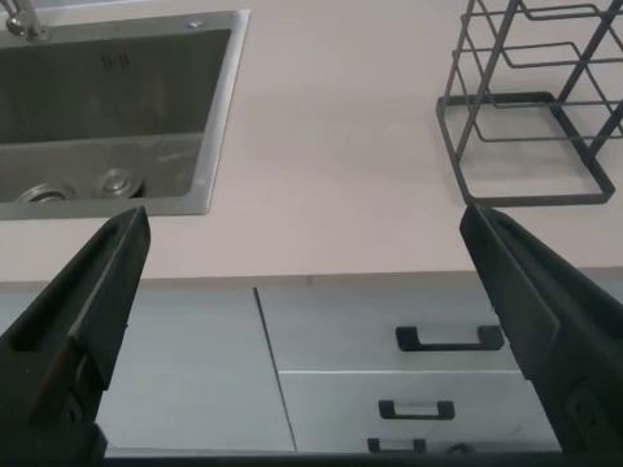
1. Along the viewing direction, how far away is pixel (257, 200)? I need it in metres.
0.334 metres
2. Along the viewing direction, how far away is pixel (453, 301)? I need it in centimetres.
35.9 centimetres
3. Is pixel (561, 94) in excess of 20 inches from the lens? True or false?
false
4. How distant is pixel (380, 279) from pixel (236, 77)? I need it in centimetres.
28.6 centimetres
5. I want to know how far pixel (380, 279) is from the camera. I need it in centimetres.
29.4 centimetres
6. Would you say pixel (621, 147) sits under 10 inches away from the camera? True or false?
false
